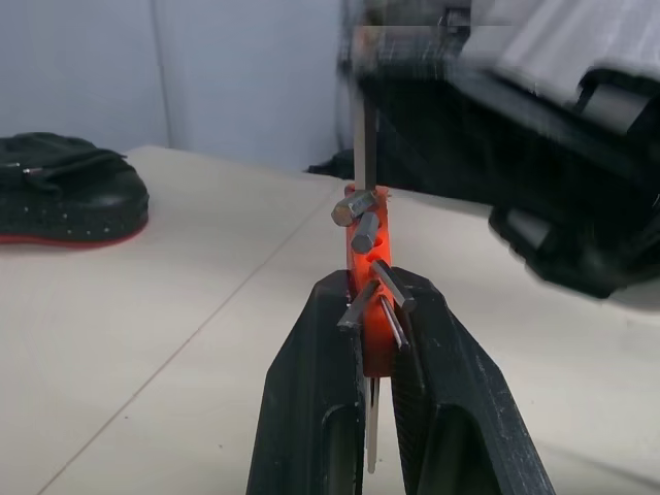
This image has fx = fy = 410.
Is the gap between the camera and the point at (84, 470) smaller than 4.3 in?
No

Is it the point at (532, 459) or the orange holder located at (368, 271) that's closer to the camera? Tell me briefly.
The point at (532, 459), it seems.

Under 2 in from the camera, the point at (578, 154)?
No

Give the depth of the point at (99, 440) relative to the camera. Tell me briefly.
Depth: 9.2 in.

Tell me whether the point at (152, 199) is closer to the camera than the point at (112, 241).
No

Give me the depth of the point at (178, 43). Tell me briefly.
34.8 in.

